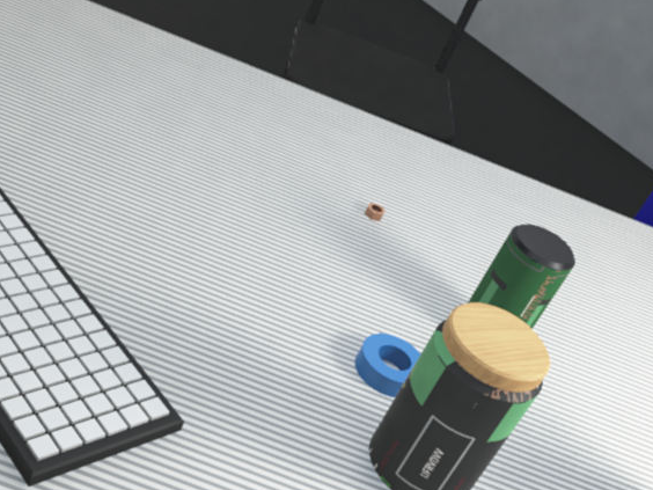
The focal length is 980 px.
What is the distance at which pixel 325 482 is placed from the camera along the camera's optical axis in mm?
756

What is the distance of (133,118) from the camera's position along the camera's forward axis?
107.6 cm

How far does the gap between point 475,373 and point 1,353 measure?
34.4 centimetres

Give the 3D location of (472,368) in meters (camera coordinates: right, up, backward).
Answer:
(0.103, -0.087, -0.698)

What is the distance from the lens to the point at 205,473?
71.7 centimetres

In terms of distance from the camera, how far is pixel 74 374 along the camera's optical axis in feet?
2.364

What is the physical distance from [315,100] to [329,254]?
1.113 feet

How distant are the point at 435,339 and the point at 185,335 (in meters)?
0.224

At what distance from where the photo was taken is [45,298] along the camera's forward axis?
0.773m

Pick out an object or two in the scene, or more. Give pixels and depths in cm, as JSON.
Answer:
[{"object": "jar", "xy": [459, 406], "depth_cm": 71.1}, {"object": "can", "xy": [526, 272], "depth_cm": 91.5}]

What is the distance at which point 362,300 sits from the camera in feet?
3.169

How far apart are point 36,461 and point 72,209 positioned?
1.037ft

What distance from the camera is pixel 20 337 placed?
28.70 inches

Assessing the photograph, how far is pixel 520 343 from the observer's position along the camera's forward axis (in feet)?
2.397

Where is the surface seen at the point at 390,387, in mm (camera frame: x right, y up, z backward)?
(56, -124, -860)
